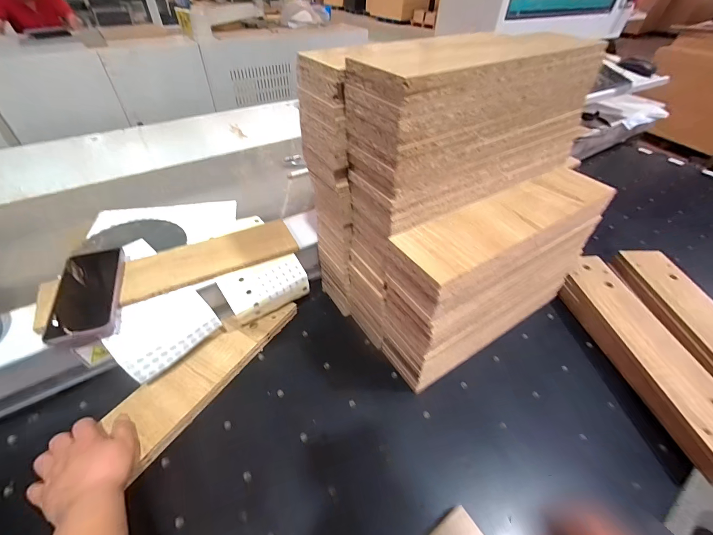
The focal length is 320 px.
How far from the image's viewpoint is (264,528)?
37.3cm

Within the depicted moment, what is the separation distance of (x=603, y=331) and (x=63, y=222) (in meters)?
0.98

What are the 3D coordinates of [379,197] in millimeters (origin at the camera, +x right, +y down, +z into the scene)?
(27, -82, 372)

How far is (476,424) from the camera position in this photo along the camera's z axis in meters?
0.47

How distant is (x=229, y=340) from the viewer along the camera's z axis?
20.78 inches

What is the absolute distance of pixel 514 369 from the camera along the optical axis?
533mm

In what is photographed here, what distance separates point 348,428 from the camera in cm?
45.8

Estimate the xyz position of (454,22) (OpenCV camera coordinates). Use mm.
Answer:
(251, -626, 814)

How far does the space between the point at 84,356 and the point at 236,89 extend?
78.34 inches

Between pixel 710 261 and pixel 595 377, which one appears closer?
pixel 595 377

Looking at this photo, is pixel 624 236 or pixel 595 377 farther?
pixel 624 236

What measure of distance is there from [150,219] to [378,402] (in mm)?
543

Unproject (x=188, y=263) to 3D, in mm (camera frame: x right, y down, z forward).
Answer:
(-275, -6, 518)

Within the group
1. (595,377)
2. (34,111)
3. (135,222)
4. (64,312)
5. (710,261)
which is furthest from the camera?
(34,111)

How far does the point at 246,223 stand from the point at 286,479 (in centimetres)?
43.3

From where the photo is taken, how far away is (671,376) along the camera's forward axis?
0.45m

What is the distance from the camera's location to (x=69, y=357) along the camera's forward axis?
433 mm

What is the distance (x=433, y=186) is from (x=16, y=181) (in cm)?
86.8

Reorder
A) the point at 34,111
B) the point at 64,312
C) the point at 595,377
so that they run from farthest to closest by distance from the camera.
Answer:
the point at 34,111, the point at 595,377, the point at 64,312

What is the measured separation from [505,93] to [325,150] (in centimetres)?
21.6

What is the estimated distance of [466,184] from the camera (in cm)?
41.4

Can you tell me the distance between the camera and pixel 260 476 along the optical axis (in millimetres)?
412

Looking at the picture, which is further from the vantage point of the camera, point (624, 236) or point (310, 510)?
point (624, 236)
